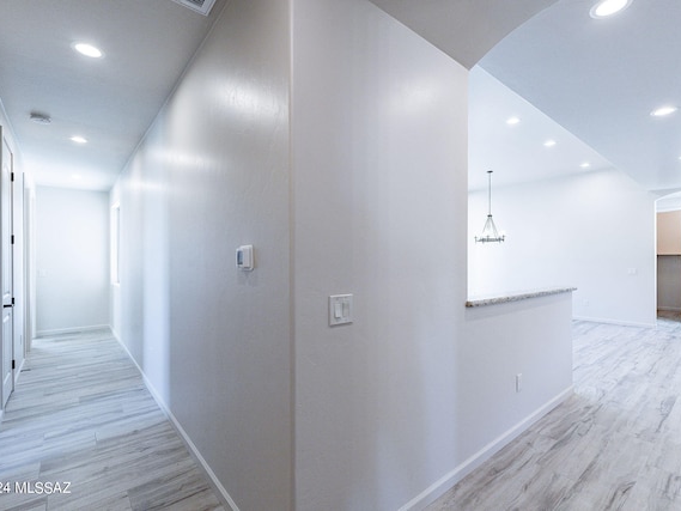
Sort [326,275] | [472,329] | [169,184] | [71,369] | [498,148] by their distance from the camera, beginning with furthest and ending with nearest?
1. [498,148]
2. [71,369]
3. [169,184]
4. [472,329]
5. [326,275]

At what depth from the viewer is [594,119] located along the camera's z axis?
3249 millimetres

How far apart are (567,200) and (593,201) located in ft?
1.43

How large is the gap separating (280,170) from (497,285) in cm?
805

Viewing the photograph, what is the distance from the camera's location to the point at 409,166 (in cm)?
174

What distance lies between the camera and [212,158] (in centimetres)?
204

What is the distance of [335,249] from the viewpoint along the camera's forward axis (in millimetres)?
1416

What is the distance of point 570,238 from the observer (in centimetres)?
698

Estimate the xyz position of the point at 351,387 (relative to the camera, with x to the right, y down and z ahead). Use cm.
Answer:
(5, 57, 147)

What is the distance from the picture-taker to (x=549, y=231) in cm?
726

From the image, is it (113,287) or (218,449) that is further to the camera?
(113,287)

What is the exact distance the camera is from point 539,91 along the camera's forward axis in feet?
8.96

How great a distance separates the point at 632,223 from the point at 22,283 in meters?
9.69

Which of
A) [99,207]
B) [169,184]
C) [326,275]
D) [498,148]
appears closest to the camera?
[326,275]

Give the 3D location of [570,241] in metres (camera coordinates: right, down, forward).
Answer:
(4.77, -0.30, 6.98)

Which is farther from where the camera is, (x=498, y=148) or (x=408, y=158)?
(x=498, y=148)

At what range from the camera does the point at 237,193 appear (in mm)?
1734

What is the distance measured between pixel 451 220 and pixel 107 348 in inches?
219

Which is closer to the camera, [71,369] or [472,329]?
[472,329]

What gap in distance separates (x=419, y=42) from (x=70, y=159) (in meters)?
5.07

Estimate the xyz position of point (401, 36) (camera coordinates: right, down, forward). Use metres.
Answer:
(0.30, -1.08, 1.69)

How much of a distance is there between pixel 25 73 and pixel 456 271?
3.39 metres

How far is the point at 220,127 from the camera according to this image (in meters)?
1.93
